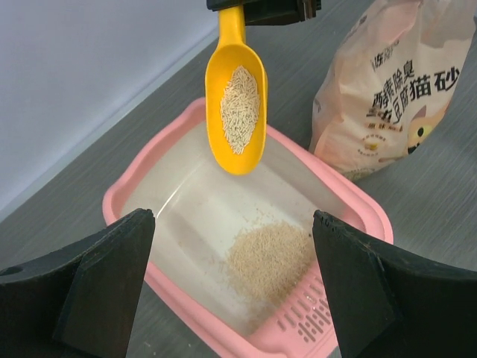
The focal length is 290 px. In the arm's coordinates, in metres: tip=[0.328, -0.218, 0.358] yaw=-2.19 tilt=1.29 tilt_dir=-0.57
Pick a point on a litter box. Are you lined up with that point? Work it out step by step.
Litter box: pixel (201, 204)
Going straight down, the gripper lands at: (267, 277)
Error right in the picture ≈ -0.110 m
Error up in the picture ≈ 0.124 m
Picture right, in the arm's axes = (cos(yaw), sin(yaw)) = (cos(-2.19), sin(-2.19)) = (-0.580, -0.814)
Picture up, in the arm's axes = (-sin(yaw), cos(yaw)) = (0.814, -0.580)
Move = error right · picture right + error up · picture up = -0.110 · (-0.580, -0.814) + 0.124 · (0.814, -0.580) = (0.165, 0.018) m
Target = tip + move = (0.328, -0.218) + (0.165, 0.018) = (0.493, -0.200) m
Distance to move = √(0.165² + 0.018²) = 0.166 m
Lined up (within 0.02 m)? 0.166 ≥ 0.02, so no
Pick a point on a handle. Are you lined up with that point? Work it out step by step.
Handle: pixel (231, 18)
Going straight down, the gripper lands at: (267, 277)
Error right in the picture ≈ -0.010 m
Error up in the picture ≈ 0.207 m
Picture right, in the arm's axes = (cos(yaw), sin(yaw)) = (cos(-2.19), sin(-2.19)) = (-0.580, -0.814)
Picture up, in the arm's axes = (-sin(yaw), cos(yaw)) = (0.814, -0.580)
Move = error right · picture right + error up · picture up = -0.010 · (-0.580, -0.814) + 0.207 · (0.814, -0.580) = (0.174, -0.112) m
Target = tip + move = (0.328, -0.218) + (0.174, -0.112) = (0.502, -0.330) m
Distance to move = √(0.174² + (-0.112)²) = 0.207 m
Lined up (within 0.02 m)? 0.207 ≥ 0.02, so no
